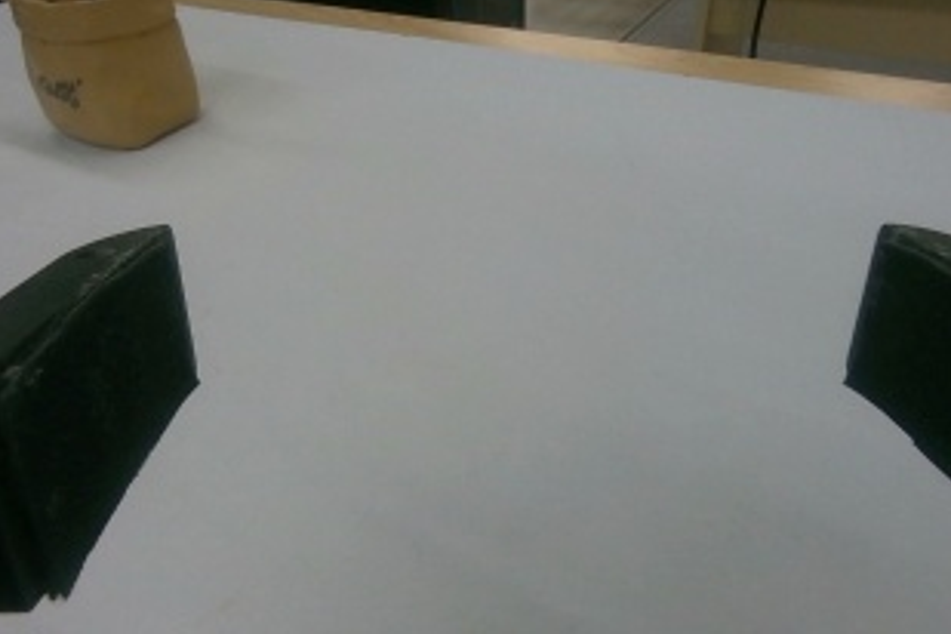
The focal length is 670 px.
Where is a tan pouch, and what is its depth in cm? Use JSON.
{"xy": [109, 66], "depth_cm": 32.5}
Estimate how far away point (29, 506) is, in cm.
6.0
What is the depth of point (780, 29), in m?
1.431
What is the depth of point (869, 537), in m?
0.160
